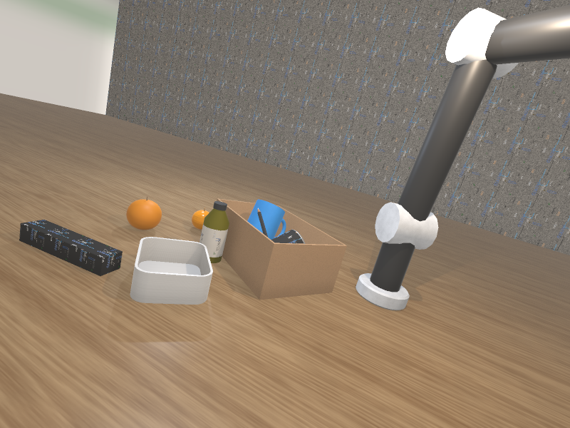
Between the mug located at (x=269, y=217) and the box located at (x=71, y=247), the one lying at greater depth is the mug.
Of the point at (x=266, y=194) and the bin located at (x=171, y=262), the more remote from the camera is the point at (x=266, y=194).
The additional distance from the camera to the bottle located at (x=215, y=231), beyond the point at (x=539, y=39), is 8.5 inches.
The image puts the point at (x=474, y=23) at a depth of 22.3 inches.
